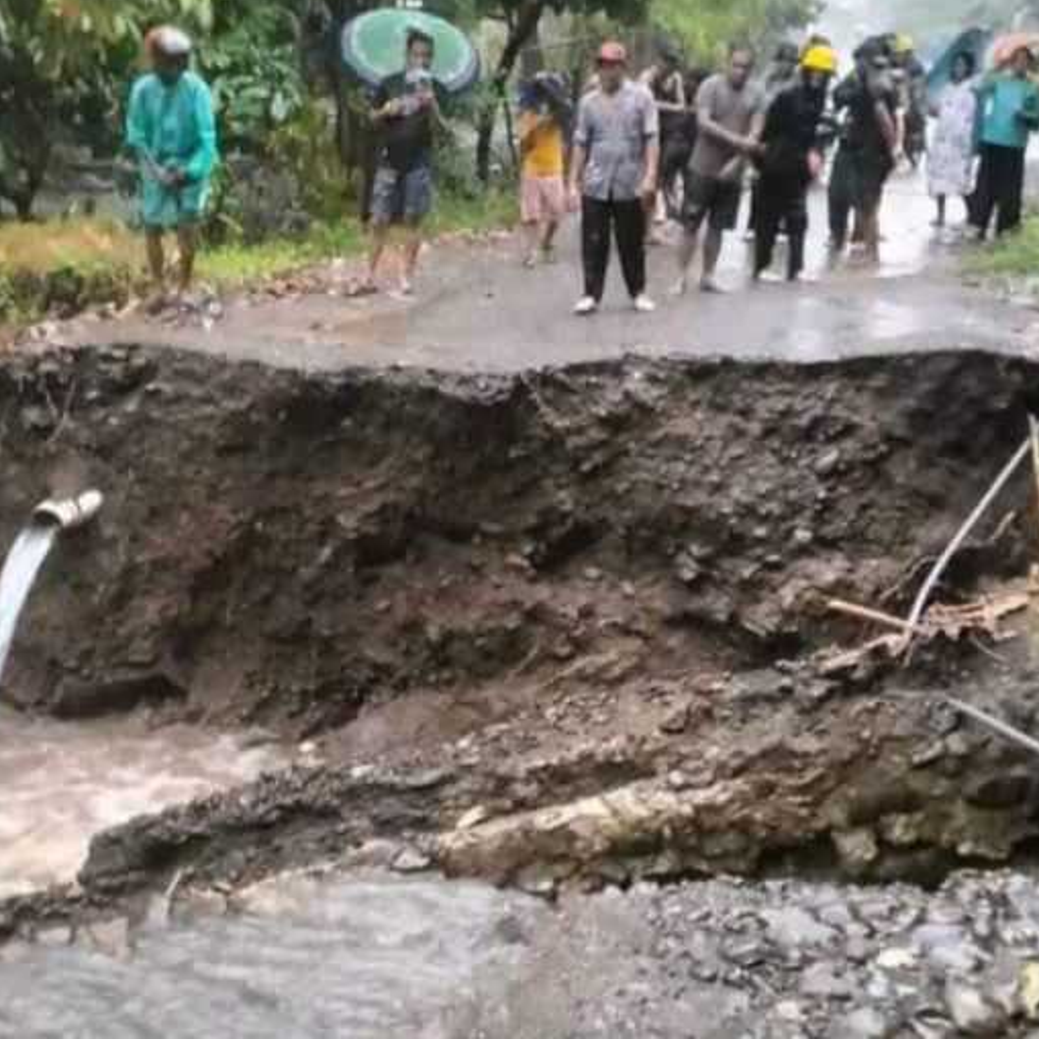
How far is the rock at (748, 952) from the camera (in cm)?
632.0
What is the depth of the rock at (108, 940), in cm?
733.4
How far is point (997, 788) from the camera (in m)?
8.141
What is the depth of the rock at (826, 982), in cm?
608.6
